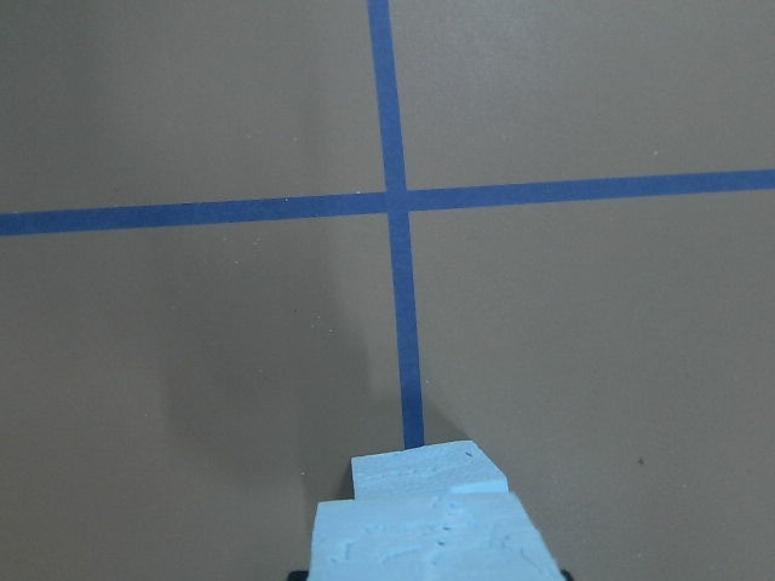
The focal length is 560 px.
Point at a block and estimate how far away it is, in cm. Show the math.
Pixel: (453, 466)
Opposite edges: (353, 473), (494, 465)
Apparent span = sqrt((494 - 353)^2 + (473 - 465)^2) = 141 px
Actual span ≈ 6.1 cm
Depth = focal length * actual span / apparent span = 560 * 6.1 / 141 = 24.2 cm
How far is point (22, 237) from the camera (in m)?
0.250
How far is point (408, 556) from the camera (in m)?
0.142
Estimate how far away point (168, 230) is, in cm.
25.7
